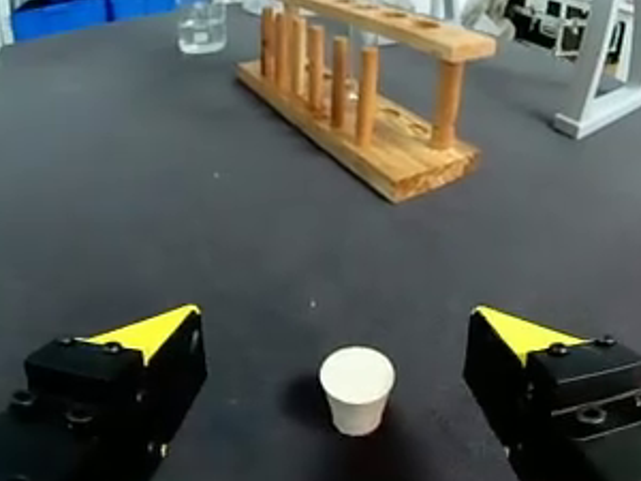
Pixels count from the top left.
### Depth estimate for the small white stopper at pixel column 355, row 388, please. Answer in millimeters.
Around 128 mm.

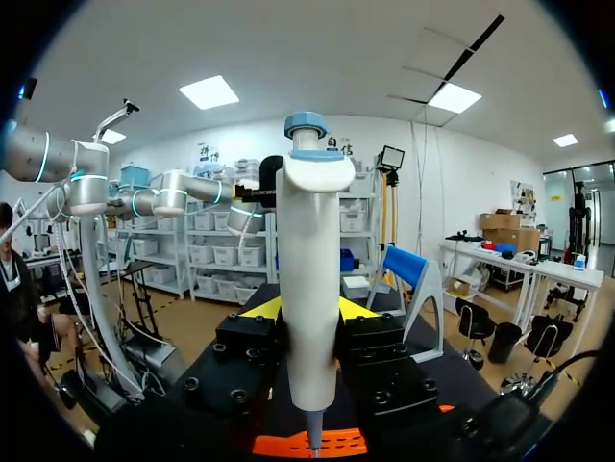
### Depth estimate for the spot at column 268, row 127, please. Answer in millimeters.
Around 2714 mm.

